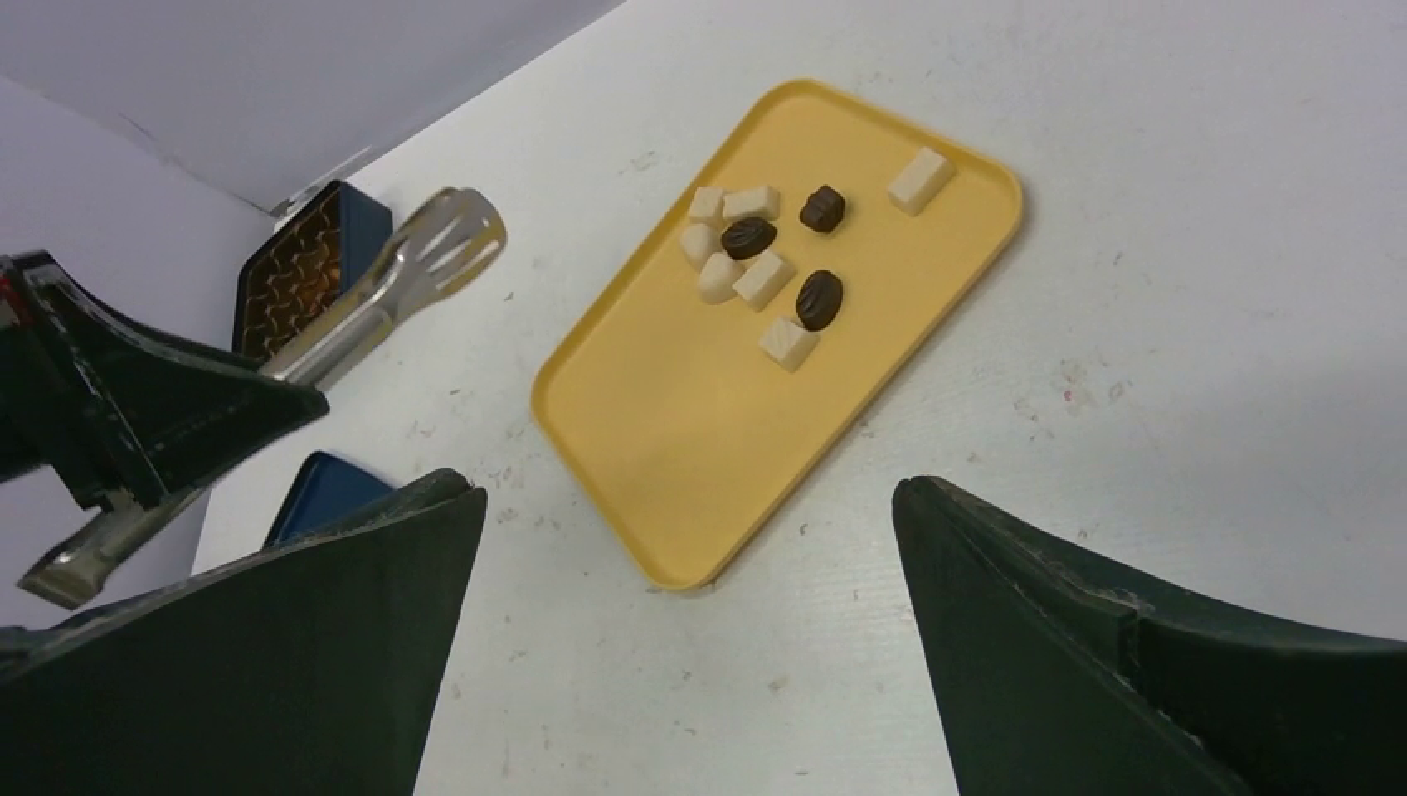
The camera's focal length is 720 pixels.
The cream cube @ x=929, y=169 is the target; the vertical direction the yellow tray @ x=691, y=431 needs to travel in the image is up.
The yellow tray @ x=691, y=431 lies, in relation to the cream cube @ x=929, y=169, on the left side of it in the image.
